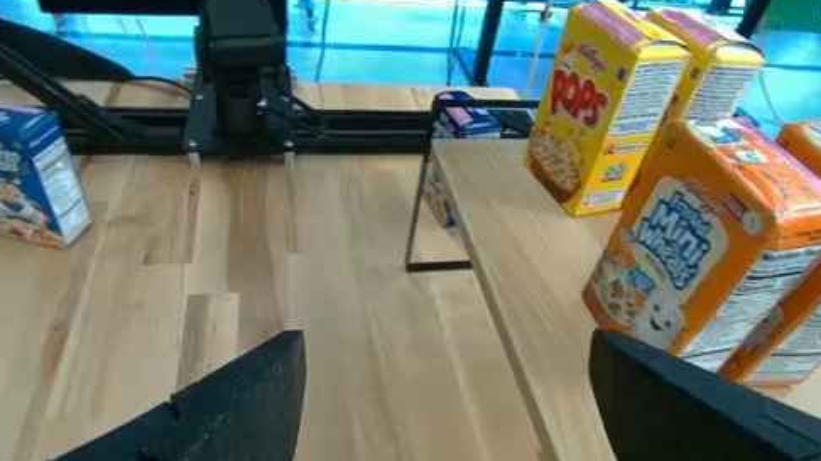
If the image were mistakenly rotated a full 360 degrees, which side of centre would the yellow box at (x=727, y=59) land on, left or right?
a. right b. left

a.

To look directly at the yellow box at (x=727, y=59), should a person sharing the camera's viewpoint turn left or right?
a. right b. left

a.

